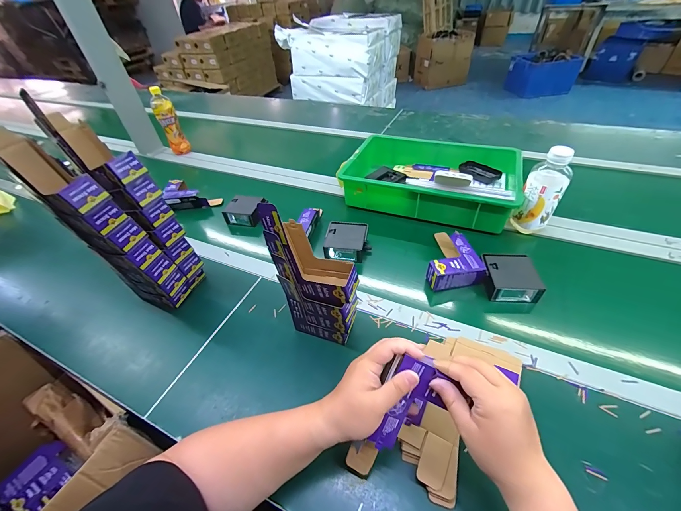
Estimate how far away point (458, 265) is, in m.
0.588
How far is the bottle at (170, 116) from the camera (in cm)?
103.7
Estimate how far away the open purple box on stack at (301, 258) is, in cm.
39.8
